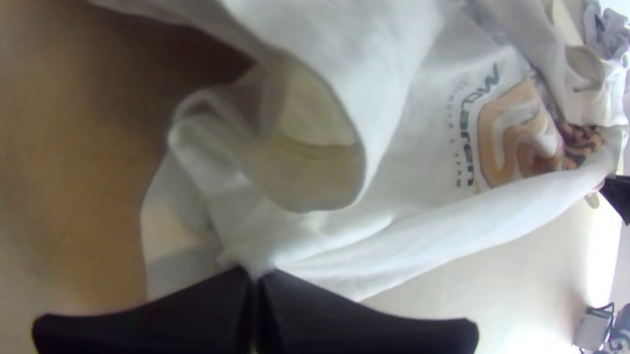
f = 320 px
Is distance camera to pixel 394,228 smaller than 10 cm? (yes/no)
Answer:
no
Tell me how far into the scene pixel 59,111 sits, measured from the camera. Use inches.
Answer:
about 3.8 in
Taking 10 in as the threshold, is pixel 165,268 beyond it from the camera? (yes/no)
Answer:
no
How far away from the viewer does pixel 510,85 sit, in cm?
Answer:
about 16.1 cm
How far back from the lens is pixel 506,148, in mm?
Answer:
about 169 mm
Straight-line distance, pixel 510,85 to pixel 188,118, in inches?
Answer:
about 7.0 in
